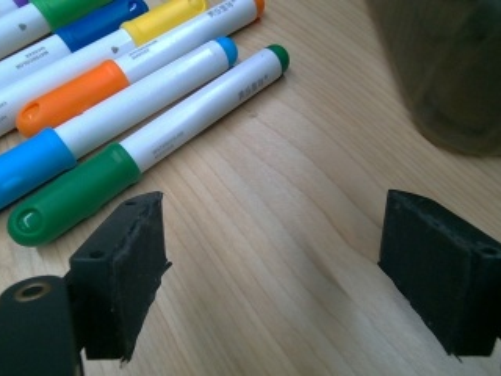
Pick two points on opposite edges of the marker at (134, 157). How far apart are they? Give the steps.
Physical size: about 13.4 cm
Edges: (13, 236), (287, 59)
Apparent size = sqrt((287 - 13)^2 + (236 - 59)^2) = 326 px
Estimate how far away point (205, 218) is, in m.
0.131
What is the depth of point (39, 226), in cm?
11.6
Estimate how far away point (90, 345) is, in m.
0.067
